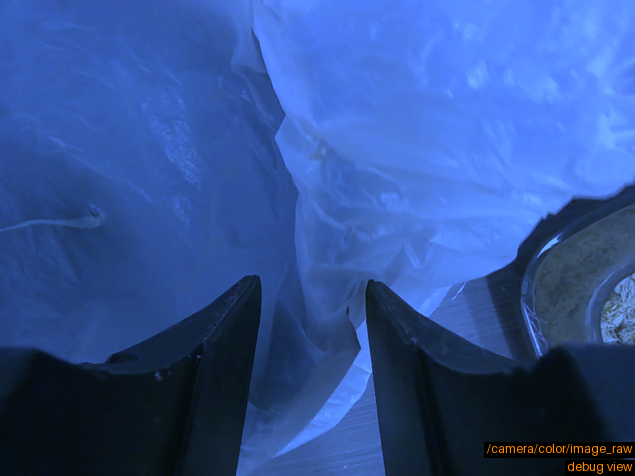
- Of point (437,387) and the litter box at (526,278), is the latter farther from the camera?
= Yes.
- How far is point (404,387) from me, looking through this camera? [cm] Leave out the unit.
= 8.6
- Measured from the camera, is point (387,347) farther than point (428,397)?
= Yes.
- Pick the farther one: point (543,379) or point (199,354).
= point (199,354)
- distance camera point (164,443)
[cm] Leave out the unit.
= 6.4
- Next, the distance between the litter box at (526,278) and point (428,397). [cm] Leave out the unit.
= 34.2
